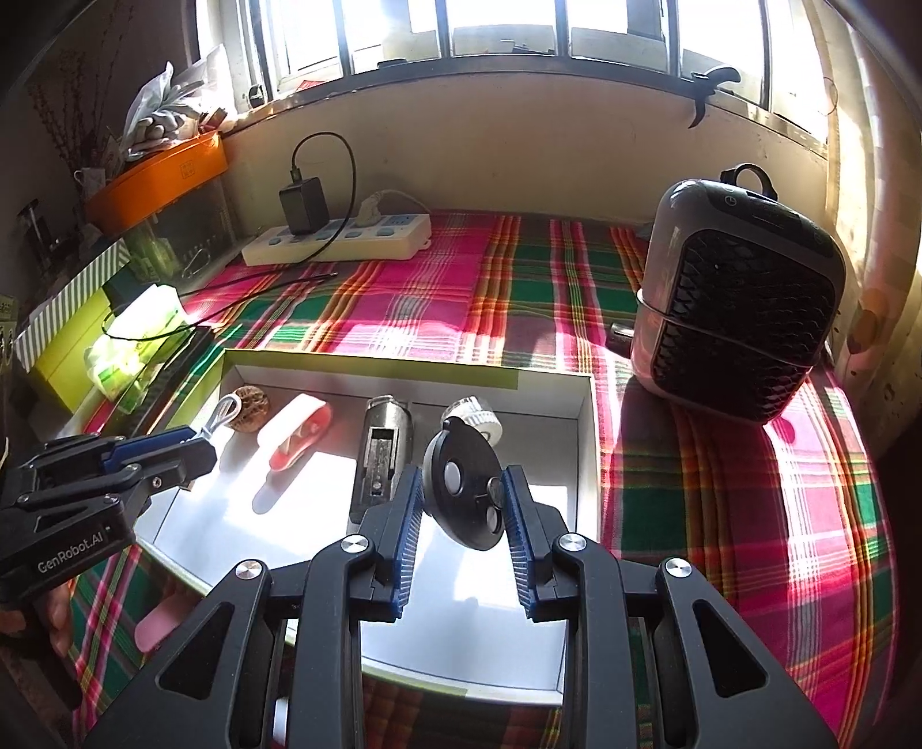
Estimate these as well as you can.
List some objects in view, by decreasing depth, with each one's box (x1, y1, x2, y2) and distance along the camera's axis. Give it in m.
black power adapter: [279, 168, 330, 235]; 0.356 m
white power strip: [242, 214, 432, 266]; 0.335 m
white ribbed cap: [441, 396, 502, 447]; 0.168 m
white cardboard box: [137, 351, 600, 705]; 0.124 m

